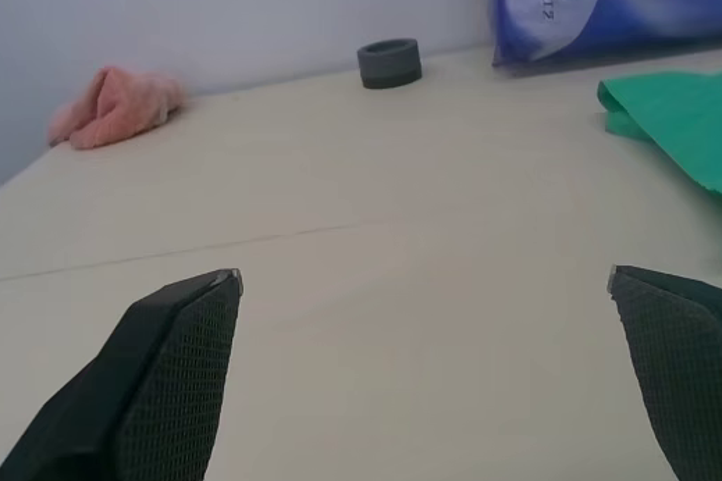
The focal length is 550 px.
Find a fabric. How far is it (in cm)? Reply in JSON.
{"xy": [121, 106], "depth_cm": 54.9}
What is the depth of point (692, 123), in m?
0.30
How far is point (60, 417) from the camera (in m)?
0.06
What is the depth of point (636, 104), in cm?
33.4
